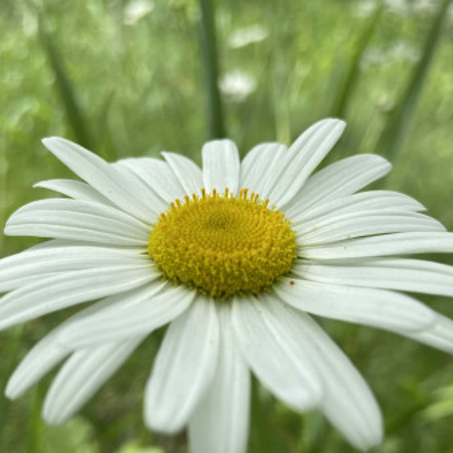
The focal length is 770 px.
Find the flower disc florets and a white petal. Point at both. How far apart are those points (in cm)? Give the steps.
Flower disc florets: pixel (223, 243), depth ≈ 8.1 cm
White petal: pixel (402, 278), depth ≈ 7.3 cm
Difference in the image plane ≈ 1.8 cm
Depth difference = 8.1 - 7.3 = 0.8 cm
Total distance = √(difference in the image plane² + depth difference²) = √(1.8² + 0.8²) = 2.0 cm
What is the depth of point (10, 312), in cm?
6.9
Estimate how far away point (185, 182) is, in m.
0.095
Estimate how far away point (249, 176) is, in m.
0.095
